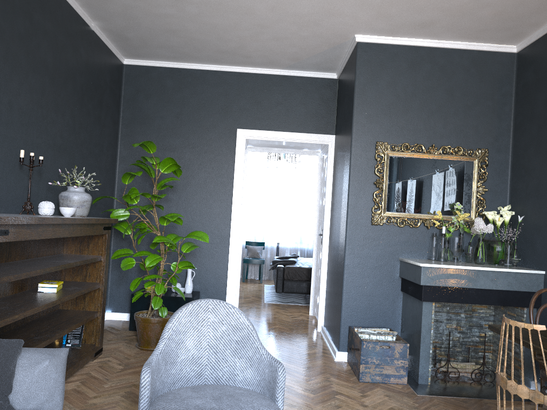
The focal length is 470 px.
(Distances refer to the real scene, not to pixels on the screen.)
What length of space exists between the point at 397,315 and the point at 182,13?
332cm

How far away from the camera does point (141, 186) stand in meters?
5.47

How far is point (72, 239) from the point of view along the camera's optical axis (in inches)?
160

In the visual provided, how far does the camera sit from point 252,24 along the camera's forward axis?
429 cm

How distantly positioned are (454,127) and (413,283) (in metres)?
1.53

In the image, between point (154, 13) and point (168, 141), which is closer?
point (154, 13)

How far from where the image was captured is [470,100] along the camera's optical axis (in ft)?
14.5

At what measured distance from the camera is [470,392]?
367cm

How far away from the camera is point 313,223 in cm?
999

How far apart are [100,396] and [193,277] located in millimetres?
2378

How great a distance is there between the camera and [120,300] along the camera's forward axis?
5.44 m

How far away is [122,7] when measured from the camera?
4.10 m

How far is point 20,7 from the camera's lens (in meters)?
3.21

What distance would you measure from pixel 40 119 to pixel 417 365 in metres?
3.54

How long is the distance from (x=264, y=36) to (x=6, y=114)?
2428 mm

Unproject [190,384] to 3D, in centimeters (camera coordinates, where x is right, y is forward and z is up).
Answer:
(-40, 231, -84)

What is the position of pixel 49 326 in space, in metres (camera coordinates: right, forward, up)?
(-1.61, 3.41, -0.82)

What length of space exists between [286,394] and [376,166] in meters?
2.15

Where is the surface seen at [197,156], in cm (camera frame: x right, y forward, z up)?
(-88, 549, 65)

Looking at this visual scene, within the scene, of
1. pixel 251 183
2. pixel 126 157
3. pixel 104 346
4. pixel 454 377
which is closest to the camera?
pixel 454 377

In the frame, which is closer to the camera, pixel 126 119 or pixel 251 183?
pixel 126 119

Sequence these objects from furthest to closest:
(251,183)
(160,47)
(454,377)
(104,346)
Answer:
(251,183), (160,47), (104,346), (454,377)
